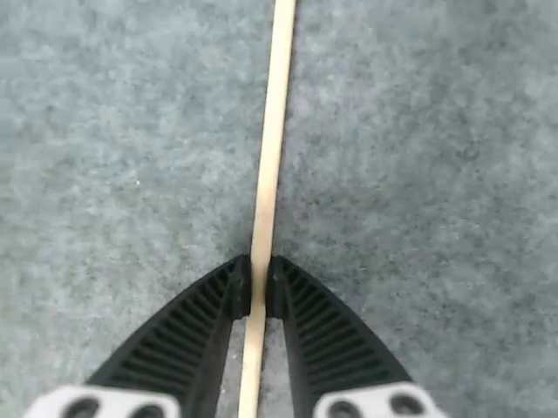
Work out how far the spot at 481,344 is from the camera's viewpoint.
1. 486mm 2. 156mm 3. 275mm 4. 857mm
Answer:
2.
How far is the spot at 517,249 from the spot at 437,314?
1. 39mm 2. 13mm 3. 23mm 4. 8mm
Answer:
1.
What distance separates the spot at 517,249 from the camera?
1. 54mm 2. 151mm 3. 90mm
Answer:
2.
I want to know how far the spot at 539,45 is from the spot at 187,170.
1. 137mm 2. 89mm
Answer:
1.
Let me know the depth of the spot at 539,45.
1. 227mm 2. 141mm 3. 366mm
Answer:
2.
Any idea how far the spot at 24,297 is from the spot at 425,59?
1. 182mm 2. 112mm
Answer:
1.
